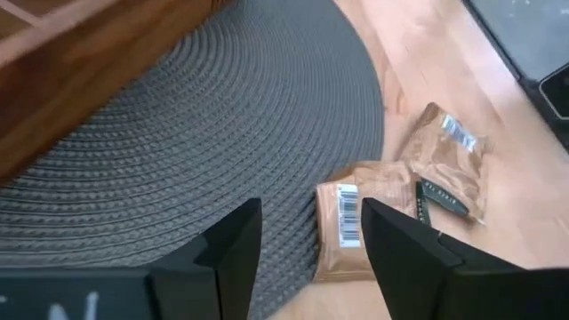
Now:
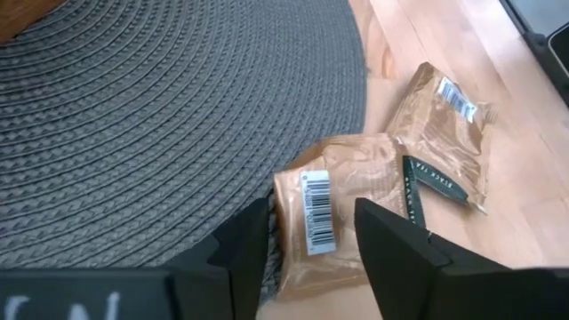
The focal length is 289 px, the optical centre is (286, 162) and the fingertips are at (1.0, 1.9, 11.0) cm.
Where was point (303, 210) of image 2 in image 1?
[337, 213]
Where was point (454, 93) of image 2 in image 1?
[456, 128]
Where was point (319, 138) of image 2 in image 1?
[348, 160]
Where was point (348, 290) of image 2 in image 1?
[371, 280]
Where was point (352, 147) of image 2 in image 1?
[375, 170]
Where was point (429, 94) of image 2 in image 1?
[436, 128]
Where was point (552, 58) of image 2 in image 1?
[543, 99]
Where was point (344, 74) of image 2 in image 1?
[366, 111]
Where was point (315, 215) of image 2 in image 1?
[346, 217]
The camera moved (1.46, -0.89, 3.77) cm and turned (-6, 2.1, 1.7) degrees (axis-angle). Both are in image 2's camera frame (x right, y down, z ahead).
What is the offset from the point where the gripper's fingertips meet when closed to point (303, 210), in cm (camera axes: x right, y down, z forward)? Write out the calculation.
In image 1: (337, 213)
Lens distortion: small
Corrected for the turn = (337, 213) rotated by (6, -2.1, -1.7) degrees = (327, 181)
Shift in y = 181 - 210 = -29 px
Pixels from centre = 181 - 162 = 19 px
Depth = (focal length * move down - pixels from centre * move ahead) / shift = (289 * (-0.89) - 19 * 3.77) / (-29) = (-257.21 - 71.63) / (-29) = -328.84 / (-29) = 11.3 cm
Right of the camera = (x - centre x) * depth / focal length = (303 - 286) * 11.3 / 289 = 0.7 cm
Down from the camera = (y - centre y) * depth / focal length = (210 - 162) * 11.3 / 289 = 1.9 cm
From the fingertips = (right, down, depth) - fingertips = (0.7, 1.9, 11.3) - (1.0, 1.9, 11.0) = (-0.3, 0.0, 0.3) cm
Between the fingers? yes
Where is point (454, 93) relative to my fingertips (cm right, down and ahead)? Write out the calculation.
In image 1: (456, 128)
Lens distortion: small
Corrected for the turn = (456, 128) rotated by (6, -2.1, -1.7) degrees = (444, 93)
Shift in x = 444 - 454 = -10 px
Pixels from centre = 444 - 286 = 158 px
Depth = (focal length * move right - pixels from centre * move ahead) / shift = (289 * 1.46 - 158 * 3.77) / (-10) = (421.94 - 595.66) / (-10) = -173.72 / (-10) = 17.4 cm
Right of the camera = (x - centre x) * depth / focal length = (454 - 286) * 17.4 / 289 = 10.1 cm
Down from the camera = (y - centre y) * depth / focal length = (93 - 162) * 17.4 / 289 = -4.2 cm
From the fingertips = (right, down, depth) - fingertips = (10.1, -4.2, 17.4) - (1.0, 1.9, 11.0) = (9.1, -6.1, 6.4) cm
Between the fingers? no
